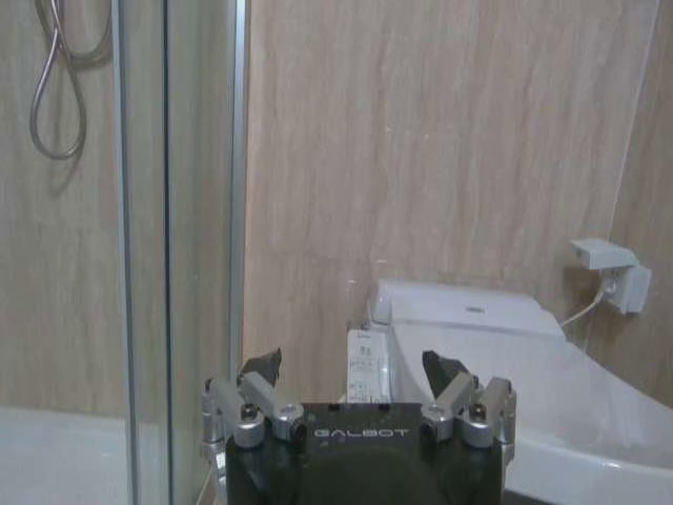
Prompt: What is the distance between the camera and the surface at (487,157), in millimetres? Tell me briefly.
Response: Around 977mm.

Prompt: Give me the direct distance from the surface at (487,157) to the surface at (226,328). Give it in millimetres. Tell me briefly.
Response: Somewhere around 811mm.

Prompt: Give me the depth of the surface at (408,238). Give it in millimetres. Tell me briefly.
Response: I'd say 1015mm.

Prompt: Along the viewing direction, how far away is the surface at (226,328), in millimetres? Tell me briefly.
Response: 922mm.

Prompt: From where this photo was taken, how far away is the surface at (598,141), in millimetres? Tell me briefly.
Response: About 965mm from the camera.

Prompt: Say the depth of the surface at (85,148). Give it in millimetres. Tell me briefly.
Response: Its depth is about 949mm.

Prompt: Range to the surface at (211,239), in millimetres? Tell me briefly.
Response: The camera is 844mm from the surface at (211,239).

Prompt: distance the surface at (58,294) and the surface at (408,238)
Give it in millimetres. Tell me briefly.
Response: Around 1036mm, point to point.

